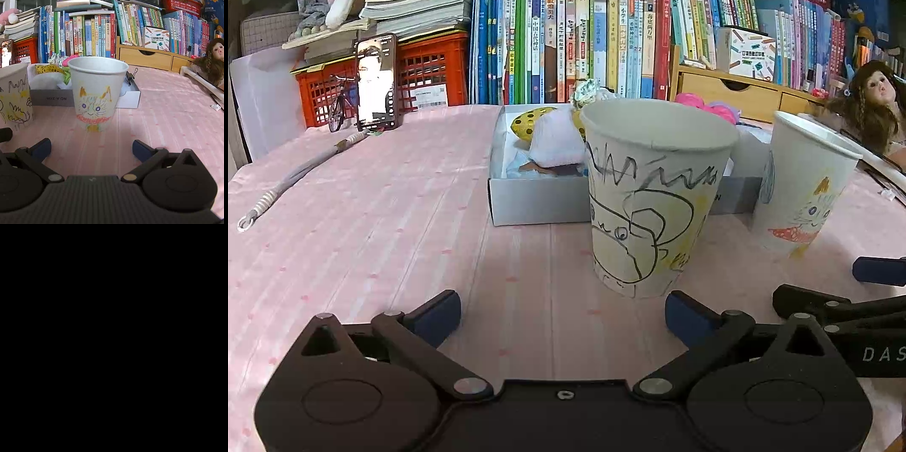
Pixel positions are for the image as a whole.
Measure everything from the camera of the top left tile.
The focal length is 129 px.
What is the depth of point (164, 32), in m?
0.41
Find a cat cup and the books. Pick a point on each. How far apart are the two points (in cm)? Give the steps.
Cat cup: at (97, 93), depth ≈ 13.9 cm
Books: at (87, 34), depth ≈ 51.5 cm
Gap in the image plane ≈ 32.7 cm
Depth gap = 51.5 − 13.9 = 37.6 cm
Straight-line distance = √(gap in the image plane² + depth gap²) = √(32.7² + 37.6²) = 49.8 cm
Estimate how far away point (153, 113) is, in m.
0.21
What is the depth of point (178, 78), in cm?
38.7
